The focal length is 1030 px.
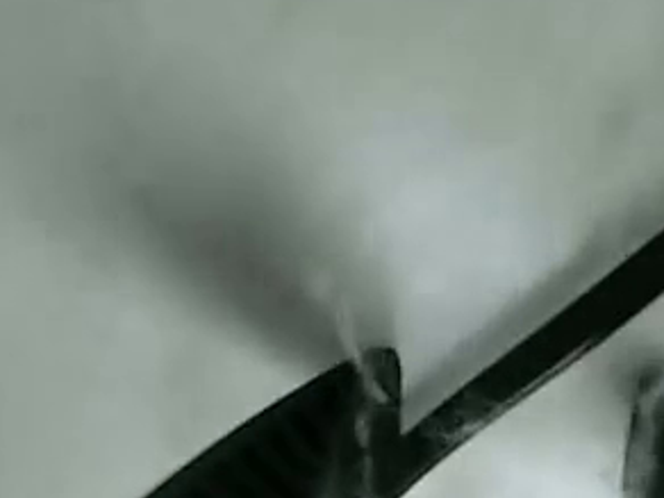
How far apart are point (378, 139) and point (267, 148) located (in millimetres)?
13

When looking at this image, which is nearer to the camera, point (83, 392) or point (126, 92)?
point (126, 92)

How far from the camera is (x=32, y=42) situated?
0.117 m

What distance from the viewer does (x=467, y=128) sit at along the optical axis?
0.376ft

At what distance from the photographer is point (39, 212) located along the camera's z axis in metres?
0.126

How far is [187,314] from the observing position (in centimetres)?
13.1

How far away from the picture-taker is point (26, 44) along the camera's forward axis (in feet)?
0.384

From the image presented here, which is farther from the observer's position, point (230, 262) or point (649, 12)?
point (230, 262)

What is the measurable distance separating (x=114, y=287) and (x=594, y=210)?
59mm

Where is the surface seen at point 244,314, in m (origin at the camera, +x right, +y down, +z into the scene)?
(-0.011, 0.008, 0.130)

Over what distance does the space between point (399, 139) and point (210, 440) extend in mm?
50

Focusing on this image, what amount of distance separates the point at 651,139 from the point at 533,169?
1.4 centimetres

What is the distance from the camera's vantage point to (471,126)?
0.114 metres

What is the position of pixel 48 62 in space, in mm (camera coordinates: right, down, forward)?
(-31, -21, 117)

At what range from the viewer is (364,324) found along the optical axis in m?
0.128

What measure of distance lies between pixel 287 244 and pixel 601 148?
0.126ft

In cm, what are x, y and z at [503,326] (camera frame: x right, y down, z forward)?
(2.1, 1.0, 12.6)

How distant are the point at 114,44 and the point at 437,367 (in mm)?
54

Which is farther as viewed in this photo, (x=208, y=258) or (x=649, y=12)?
(x=208, y=258)

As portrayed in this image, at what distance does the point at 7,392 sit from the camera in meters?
0.139

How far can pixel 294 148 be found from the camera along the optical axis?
0.388 ft
